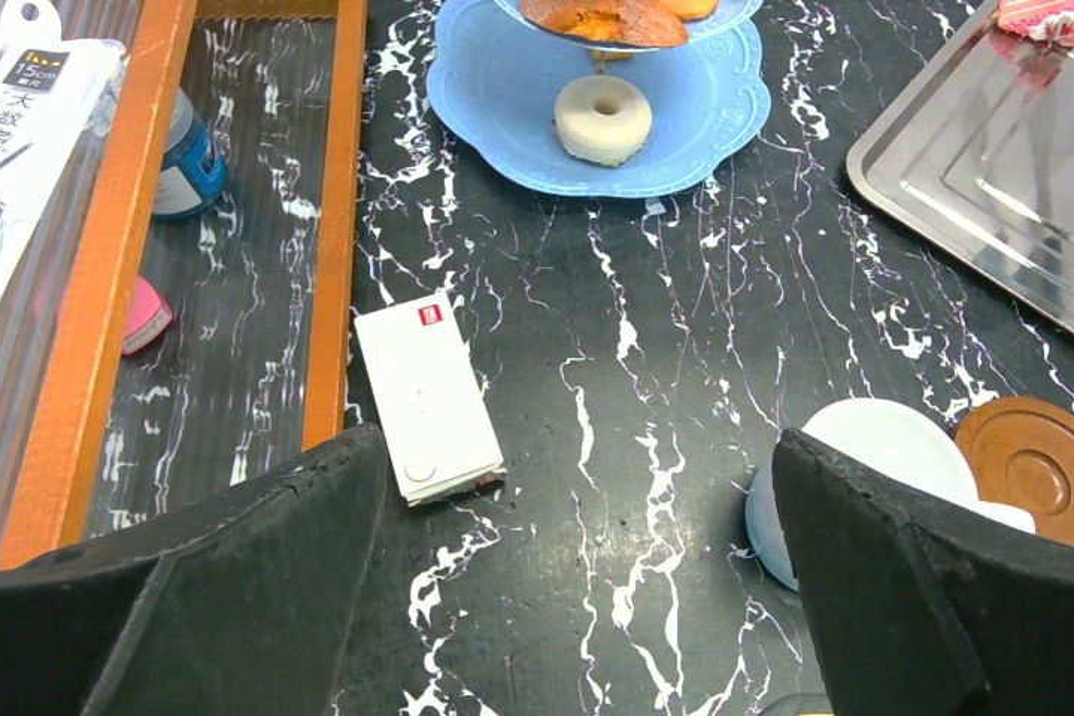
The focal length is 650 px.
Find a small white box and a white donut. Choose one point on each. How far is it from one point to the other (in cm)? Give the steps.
Small white box: at (427, 396), depth: about 35.2 cm
White donut: at (603, 117), depth: about 44.6 cm
Difference across the image: about 21.3 cm
Depth difference = 44.6 - 35.2 = 9.4 cm
Straight-line distance = sqrt(difference across the image^2 + depth difference^2) = sqrt(21.3^2 + 9.4^2) = 23.3 cm
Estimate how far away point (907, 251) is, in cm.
45.8
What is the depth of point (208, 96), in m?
0.475
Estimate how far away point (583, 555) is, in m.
0.356
